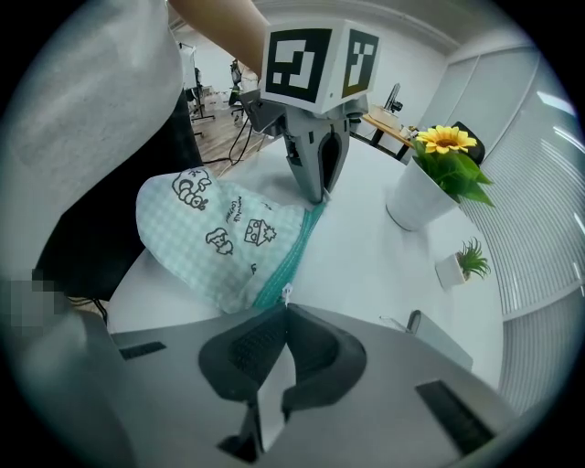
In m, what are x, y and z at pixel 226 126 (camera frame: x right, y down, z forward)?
(-1.233, -2.036, 2.004)

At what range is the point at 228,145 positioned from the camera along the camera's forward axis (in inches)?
65.31

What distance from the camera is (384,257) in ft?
0.547

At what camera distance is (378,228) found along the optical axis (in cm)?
19.3

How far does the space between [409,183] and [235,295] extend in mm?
261

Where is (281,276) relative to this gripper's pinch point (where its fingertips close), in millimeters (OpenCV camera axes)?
(-3, -17, 13)

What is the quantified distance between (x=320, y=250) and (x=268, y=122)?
14.3 cm

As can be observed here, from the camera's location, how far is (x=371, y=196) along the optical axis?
0.767 ft

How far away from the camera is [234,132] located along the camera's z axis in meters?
1.903

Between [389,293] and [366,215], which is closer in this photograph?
[389,293]

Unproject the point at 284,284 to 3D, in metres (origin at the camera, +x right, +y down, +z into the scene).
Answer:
(-0.007, 0.045, 0.123)

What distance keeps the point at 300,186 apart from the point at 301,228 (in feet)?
0.236

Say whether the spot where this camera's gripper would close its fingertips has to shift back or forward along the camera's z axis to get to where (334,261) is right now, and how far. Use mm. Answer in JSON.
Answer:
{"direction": "forward", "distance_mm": 45}

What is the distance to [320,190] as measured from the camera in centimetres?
17.3

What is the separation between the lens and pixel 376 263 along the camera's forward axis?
0.159 metres

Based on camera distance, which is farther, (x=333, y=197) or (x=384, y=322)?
(x=333, y=197)

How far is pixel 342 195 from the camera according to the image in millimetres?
219

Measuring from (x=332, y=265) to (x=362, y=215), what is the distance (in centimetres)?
10.8

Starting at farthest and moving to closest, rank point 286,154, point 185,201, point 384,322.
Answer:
point 286,154 → point 384,322 → point 185,201

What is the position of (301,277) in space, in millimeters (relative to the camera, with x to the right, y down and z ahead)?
(9, 42, 136)

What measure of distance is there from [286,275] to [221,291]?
56 millimetres

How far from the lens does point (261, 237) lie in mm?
121

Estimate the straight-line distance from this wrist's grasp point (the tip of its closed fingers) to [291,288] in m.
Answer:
0.019

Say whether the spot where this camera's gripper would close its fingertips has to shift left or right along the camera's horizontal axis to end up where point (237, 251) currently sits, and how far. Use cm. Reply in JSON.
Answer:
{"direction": "left", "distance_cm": 3.7}

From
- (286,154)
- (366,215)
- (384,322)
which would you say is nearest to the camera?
(384,322)

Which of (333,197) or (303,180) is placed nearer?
(303,180)

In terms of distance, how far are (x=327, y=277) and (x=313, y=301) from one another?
3.0 centimetres
